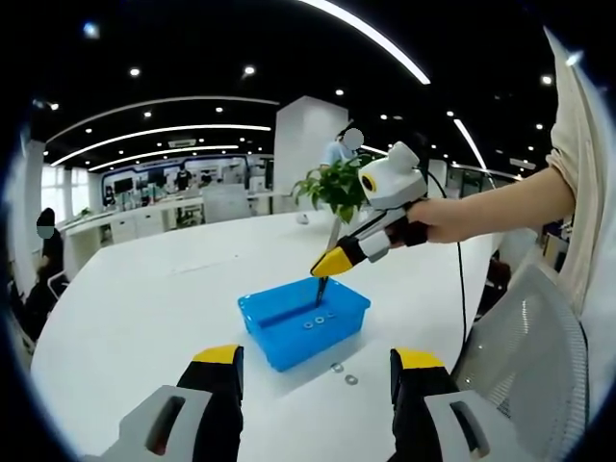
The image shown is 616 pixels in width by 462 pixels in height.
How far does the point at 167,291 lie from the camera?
1.198 feet

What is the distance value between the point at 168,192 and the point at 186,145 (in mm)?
1289

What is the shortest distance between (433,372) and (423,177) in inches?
9.00

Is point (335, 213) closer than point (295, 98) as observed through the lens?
Yes

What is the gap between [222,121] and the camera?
364.1 centimetres

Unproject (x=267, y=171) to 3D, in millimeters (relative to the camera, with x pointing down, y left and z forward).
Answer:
(-1922, 1294, 4624)

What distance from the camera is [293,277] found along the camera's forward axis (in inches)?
18.74

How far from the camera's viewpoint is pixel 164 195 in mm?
3735

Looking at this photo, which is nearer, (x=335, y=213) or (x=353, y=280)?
(x=353, y=280)

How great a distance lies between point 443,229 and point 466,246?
30.42 inches

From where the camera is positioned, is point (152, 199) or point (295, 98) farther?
point (152, 199)

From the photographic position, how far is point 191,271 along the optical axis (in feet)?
1.527

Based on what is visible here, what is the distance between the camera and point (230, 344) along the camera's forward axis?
262mm

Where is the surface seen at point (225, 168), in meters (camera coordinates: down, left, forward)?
(-2.066, 2.395, 4.493)

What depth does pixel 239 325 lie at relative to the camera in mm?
301

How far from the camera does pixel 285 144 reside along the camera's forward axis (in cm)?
314.2

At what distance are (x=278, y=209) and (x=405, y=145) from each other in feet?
10.969

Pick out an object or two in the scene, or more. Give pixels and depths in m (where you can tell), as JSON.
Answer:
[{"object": "blue container", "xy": [289, 349], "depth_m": 0.215}, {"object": "tabletop", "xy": [143, 297]}]
